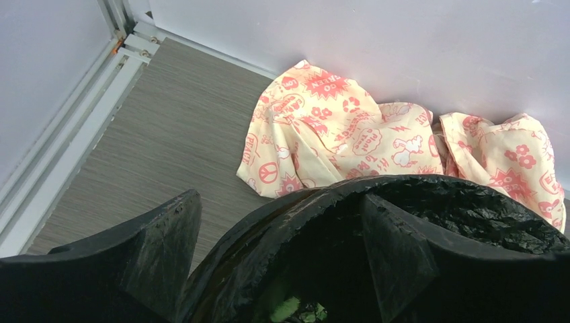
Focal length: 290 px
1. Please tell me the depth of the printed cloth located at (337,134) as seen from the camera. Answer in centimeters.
41.8 cm or so.
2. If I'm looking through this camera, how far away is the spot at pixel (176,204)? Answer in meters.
Roughly 0.119 m.
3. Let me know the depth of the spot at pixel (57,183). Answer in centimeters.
Around 35.4 cm.
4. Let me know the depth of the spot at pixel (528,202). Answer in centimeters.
About 35.6 cm from the camera.
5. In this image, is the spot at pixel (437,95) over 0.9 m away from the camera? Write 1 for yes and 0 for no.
0
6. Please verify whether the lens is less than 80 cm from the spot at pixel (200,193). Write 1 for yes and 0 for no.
1
